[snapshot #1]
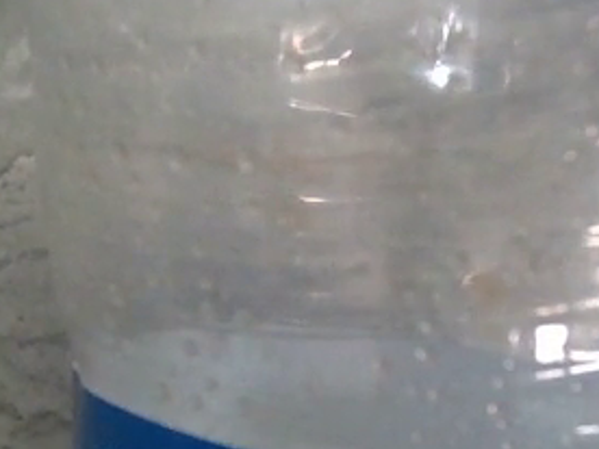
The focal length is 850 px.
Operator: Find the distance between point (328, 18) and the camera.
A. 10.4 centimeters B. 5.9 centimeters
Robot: A. 10.4 centimeters
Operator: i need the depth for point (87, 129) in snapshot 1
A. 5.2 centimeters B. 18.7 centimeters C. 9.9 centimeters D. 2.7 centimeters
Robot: C. 9.9 centimeters
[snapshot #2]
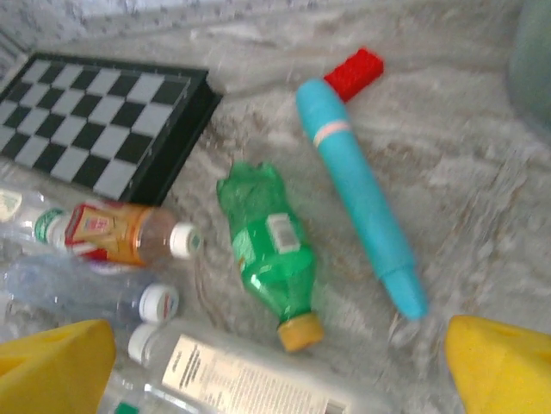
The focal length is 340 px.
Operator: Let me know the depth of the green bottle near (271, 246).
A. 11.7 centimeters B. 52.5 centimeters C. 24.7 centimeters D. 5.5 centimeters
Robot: C. 24.7 centimeters
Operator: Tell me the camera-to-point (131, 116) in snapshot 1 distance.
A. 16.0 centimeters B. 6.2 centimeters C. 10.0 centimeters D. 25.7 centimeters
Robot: C. 10.0 centimeters
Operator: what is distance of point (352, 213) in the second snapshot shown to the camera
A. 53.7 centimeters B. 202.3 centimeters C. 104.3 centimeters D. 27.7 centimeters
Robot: D. 27.7 centimeters
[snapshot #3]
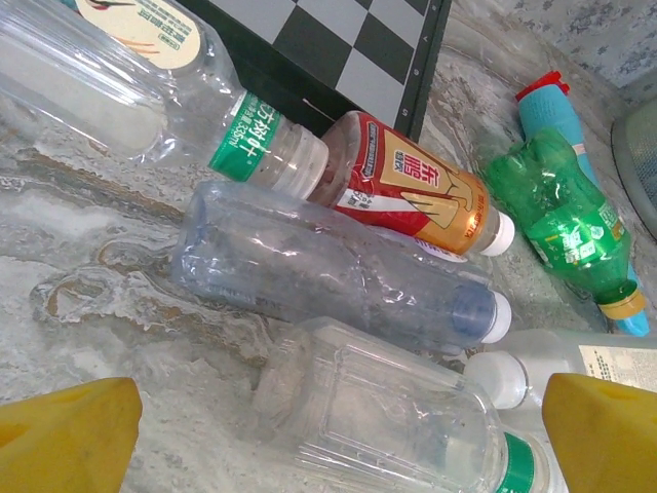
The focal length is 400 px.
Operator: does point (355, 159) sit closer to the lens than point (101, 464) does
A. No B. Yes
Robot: A. No
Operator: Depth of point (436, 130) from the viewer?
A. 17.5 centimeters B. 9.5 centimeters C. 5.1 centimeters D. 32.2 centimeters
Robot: D. 32.2 centimeters
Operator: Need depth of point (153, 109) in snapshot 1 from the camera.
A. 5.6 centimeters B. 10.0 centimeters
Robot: B. 10.0 centimeters
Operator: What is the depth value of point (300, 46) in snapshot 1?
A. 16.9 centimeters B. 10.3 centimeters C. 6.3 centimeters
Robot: B. 10.3 centimeters
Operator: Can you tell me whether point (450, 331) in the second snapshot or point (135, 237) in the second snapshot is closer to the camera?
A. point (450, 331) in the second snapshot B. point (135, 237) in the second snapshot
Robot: A. point (450, 331) in the second snapshot
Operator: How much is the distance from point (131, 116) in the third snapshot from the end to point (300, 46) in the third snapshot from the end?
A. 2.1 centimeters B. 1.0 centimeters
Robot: A. 2.1 centimeters
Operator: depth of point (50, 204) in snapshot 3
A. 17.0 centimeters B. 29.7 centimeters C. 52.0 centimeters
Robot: A. 17.0 centimeters
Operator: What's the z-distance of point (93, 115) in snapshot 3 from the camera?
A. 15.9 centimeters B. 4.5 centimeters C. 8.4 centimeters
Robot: A. 15.9 centimeters
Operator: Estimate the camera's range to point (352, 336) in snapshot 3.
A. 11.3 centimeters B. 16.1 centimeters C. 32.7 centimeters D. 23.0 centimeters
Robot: B. 16.1 centimeters
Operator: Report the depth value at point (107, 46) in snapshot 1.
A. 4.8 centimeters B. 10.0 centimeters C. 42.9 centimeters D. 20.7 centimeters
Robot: B. 10.0 centimeters
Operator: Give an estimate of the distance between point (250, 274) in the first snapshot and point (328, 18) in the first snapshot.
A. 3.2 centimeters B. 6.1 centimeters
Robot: A. 3.2 centimeters
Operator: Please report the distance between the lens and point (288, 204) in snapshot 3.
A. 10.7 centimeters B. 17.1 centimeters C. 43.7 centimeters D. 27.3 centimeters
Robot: B. 17.1 centimeters
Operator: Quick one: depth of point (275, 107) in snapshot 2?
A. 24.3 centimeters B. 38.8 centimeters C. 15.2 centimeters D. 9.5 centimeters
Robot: B. 38.8 centimeters
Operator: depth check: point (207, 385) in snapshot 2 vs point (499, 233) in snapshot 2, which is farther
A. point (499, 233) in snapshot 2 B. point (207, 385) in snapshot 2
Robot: A. point (499, 233) in snapshot 2
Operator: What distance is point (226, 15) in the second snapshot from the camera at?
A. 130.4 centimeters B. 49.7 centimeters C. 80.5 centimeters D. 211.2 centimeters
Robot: B. 49.7 centimeters
